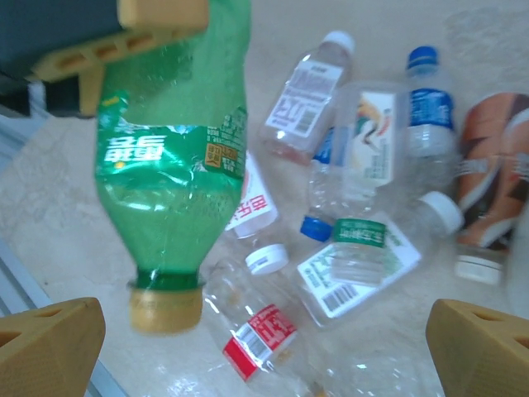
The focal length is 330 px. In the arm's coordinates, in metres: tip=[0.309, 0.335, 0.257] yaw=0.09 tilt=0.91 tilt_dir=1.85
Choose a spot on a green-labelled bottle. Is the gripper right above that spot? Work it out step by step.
Green-labelled bottle: at (171, 119)
Spot straight below the gripper: (326, 333)
Offset right in the image ≈ -0.035 m
Offset up in the image ≈ 0.071 m
Image right, in the arm's axes = (cos(yaw), sin(yaw)) = (cos(0.09), sin(0.09)) = (0.996, 0.090)
Image up, in the arm's axes = (-sin(yaw), cos(yaw)) = (-0.090, 0.996)
Move = offset right × image right + offset up × image up = -0.035 × (0.996, 0.090) + 0.071 × (-0.090, 0.996) = (-0.041, 0.068) m
Goal = tip + move = (0.309, 0.335) + (-0.041, 0.068) = (0.268, 0.403) m
Length of the move = √((-0.041)² + 0.068²) = 0.079 m
Lined up (within 0.02 m)? 0.079 ≥ 0.02, so no
